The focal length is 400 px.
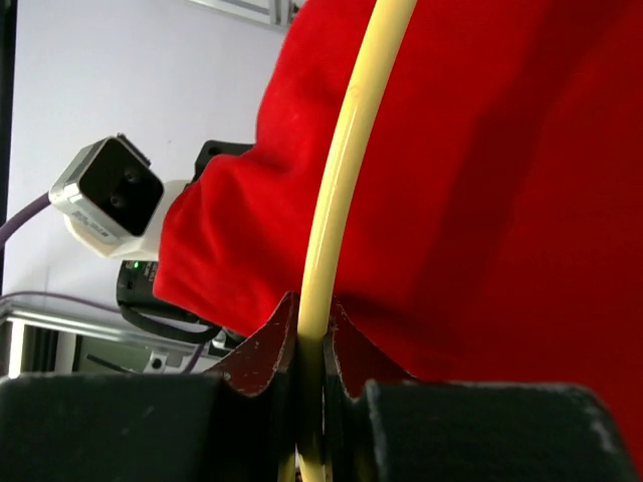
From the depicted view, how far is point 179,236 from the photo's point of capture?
18.1cm

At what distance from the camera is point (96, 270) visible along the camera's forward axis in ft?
2.730

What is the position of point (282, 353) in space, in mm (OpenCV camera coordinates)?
(-8, 24, 86)

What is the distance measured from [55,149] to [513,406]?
90.3 cm

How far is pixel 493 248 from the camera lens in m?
0.125

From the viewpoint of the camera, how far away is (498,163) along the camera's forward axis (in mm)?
121

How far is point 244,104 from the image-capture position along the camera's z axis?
29.24 inches

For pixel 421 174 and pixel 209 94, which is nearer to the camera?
pixel 421 174

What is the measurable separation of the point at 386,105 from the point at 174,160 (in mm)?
725

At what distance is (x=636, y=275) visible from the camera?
4.65 inches

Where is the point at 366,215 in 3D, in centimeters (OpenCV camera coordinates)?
(1.5, -1.0, 13.2)

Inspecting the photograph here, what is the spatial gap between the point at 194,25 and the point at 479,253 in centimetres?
73.8

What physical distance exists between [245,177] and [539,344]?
12.6cm

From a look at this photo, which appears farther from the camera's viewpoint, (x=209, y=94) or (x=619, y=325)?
(x=209, y=94)

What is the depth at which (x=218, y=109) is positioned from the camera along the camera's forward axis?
74.2 cm

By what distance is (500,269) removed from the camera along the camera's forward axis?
0.126 m

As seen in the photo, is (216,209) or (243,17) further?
(243,17)
